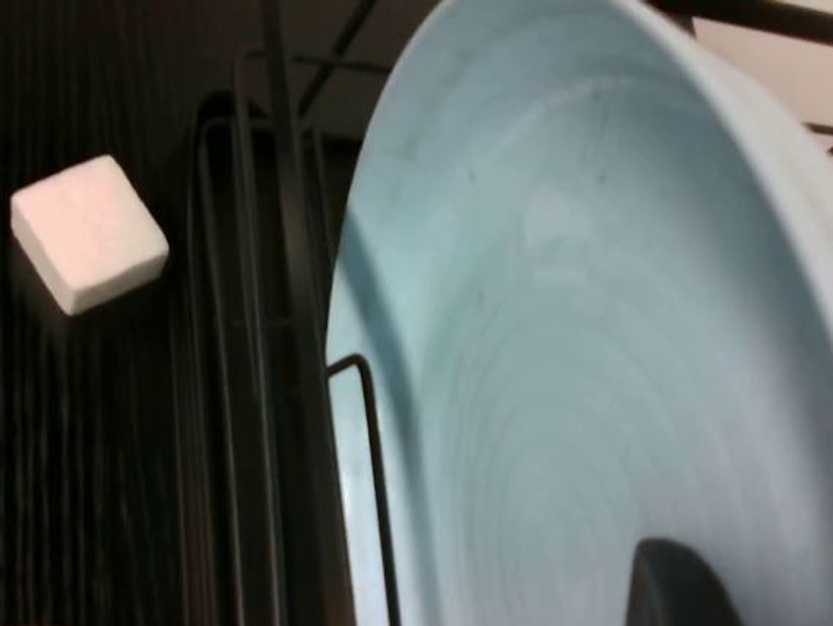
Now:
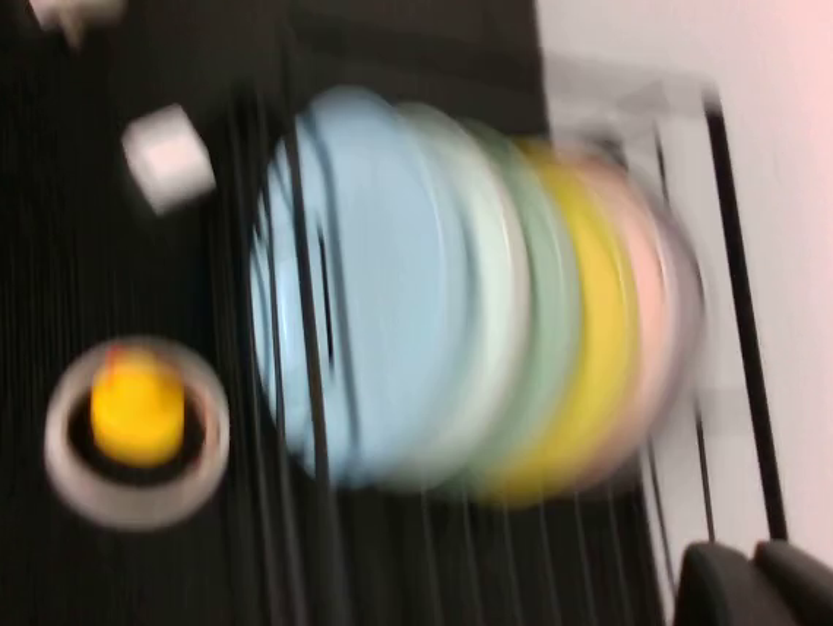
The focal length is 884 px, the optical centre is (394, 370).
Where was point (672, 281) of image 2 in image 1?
out of view
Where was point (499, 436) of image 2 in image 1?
out of view
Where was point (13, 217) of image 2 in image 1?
out of view
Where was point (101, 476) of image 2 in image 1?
out of view
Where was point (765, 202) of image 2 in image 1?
out of view
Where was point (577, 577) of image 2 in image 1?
out of view
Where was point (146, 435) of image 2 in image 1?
out of view
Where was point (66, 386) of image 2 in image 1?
out of view
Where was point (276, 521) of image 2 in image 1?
out of view
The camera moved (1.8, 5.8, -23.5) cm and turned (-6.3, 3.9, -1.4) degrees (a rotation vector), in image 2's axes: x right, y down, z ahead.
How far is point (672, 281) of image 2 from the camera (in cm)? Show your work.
Same point in image 1: out of view, so can't triangulate
Depth ≈ 43.6 cm
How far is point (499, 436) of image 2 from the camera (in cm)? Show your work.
Same point in image 1: out of view, so can't triangulate
Depth ≈ 42.4 cm
